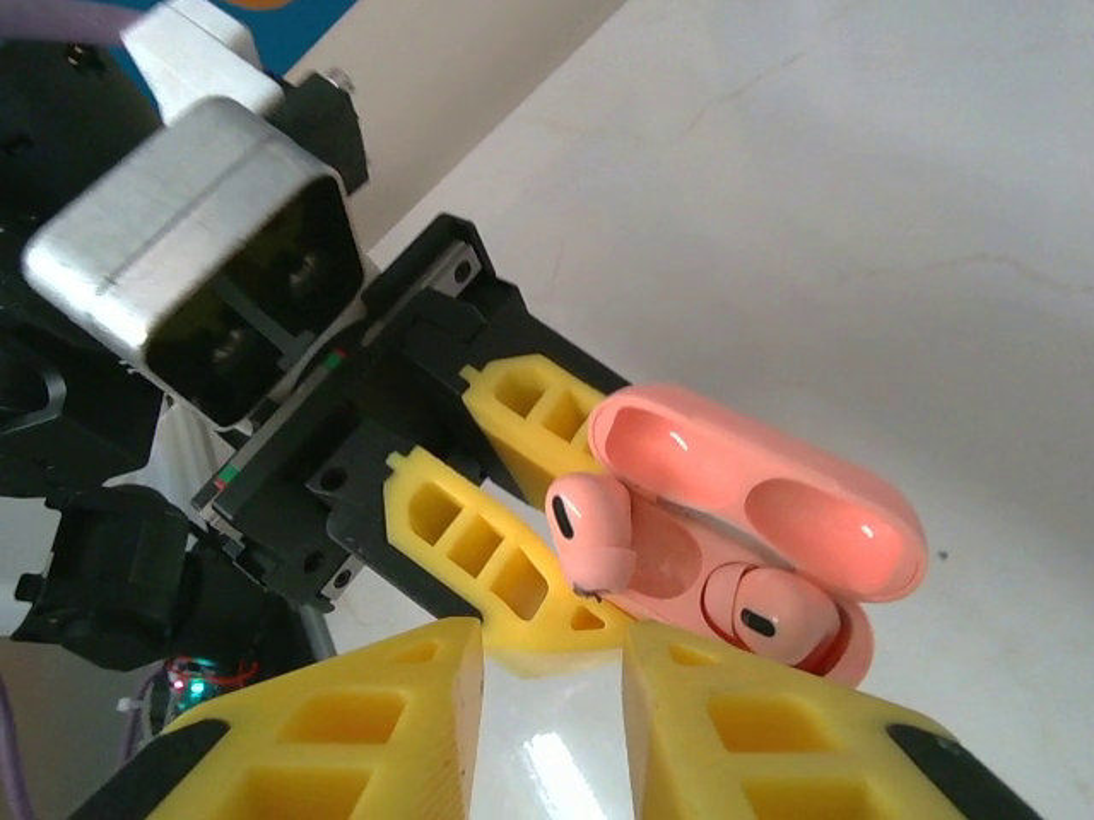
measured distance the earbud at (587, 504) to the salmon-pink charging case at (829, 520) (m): 0.04
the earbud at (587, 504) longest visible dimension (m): 0.02
